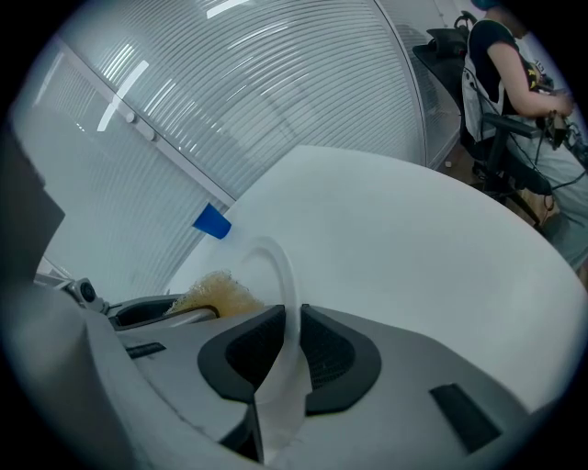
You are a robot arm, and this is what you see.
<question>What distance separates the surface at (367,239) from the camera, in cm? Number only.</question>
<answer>11.0</answer>
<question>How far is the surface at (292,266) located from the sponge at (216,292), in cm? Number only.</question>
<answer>7.5</answer>
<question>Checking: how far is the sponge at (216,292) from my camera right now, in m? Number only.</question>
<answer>0.097</answer>
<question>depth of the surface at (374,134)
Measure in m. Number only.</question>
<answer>0.490</answer>
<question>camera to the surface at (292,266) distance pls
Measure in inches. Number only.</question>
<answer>5.5</answer>
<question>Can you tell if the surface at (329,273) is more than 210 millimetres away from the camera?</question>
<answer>no</answer>
